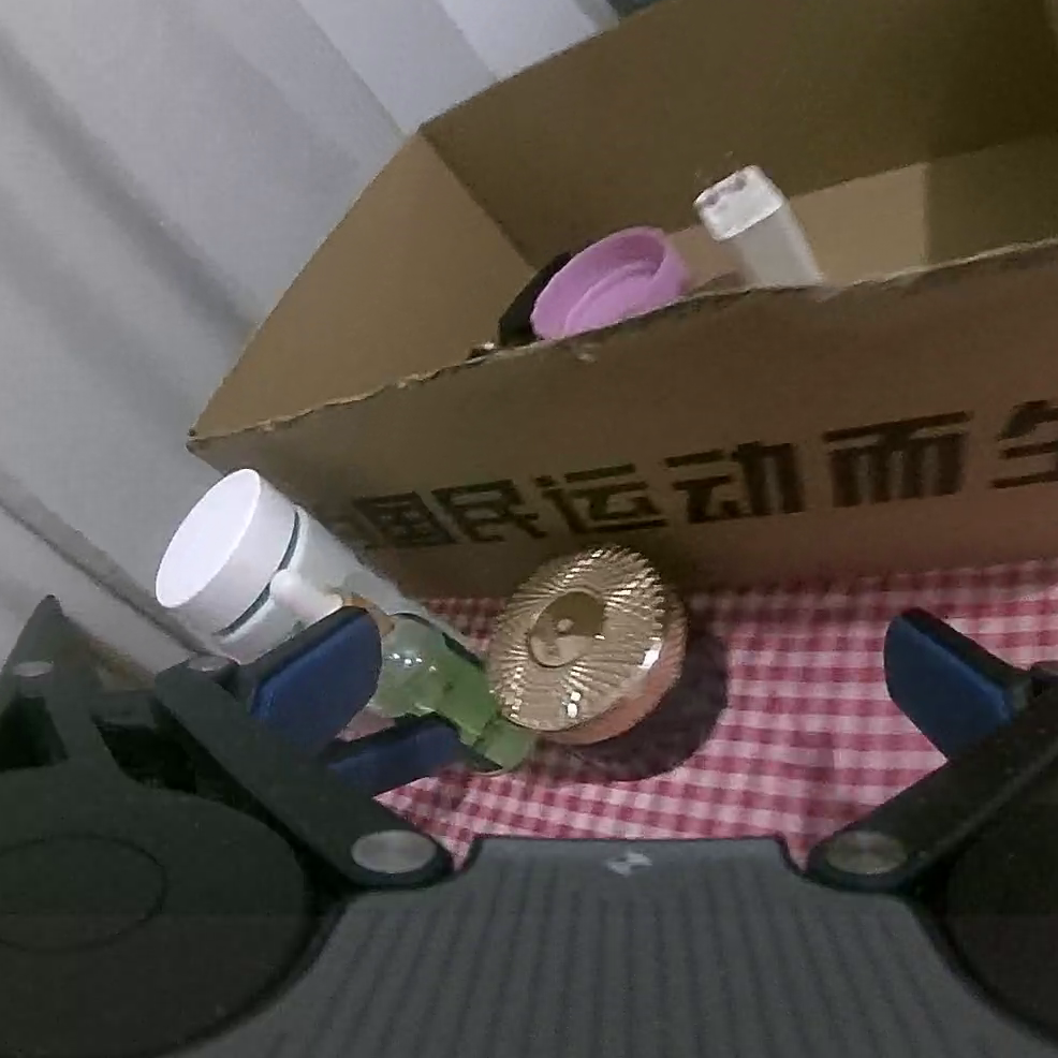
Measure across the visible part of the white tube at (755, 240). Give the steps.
Physical span ≈ 2.9 cm
Edges: (732, 258), (794, 213)
Apparent span = √((794 - 732)² + (258 - 213)²) = 77 px
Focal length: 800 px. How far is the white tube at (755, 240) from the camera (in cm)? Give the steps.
Depth = focal length · physical span / apparent span = 800 · 2.9 / 77 = 30.1 cm
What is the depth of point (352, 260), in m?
0.342
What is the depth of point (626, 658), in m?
0.196
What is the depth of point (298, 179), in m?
1.286
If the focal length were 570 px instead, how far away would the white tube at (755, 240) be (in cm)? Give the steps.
Depth = focal length · physical span / apparent span = 570 · 2.9 / 77 = 21.5 cm
